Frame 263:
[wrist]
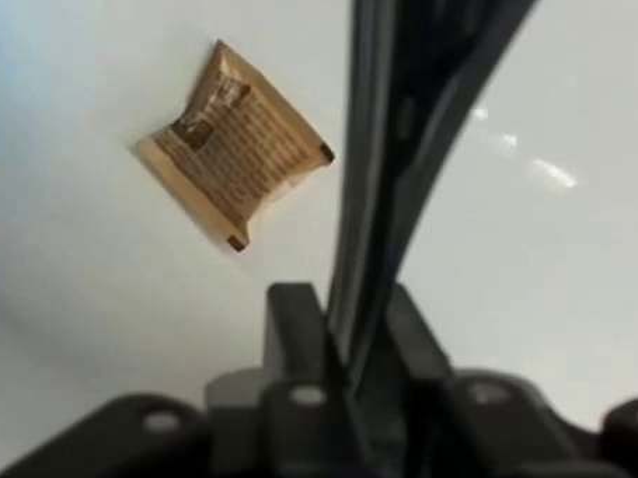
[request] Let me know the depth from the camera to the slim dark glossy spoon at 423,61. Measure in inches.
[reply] 5.3 inches.
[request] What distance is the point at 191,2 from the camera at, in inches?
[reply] 14.1 inches.
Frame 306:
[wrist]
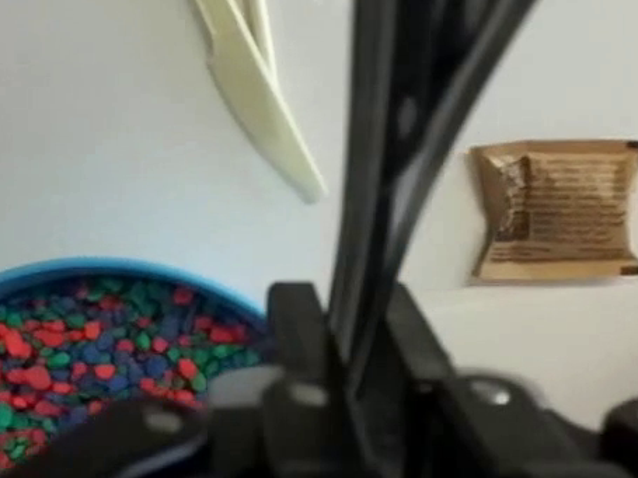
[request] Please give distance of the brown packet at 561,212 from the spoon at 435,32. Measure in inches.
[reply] 10.0 inches.
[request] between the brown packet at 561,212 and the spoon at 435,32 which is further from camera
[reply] The brown packet.
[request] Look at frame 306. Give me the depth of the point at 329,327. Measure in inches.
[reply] 6.1 inches.
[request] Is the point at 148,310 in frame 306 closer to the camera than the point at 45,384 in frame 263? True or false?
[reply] True.
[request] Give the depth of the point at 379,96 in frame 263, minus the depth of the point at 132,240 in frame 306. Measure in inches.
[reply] -9.1 inches.
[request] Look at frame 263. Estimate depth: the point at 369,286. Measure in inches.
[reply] 6.1 inches.
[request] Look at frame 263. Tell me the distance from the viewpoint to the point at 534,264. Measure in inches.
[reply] 13.4 inches.
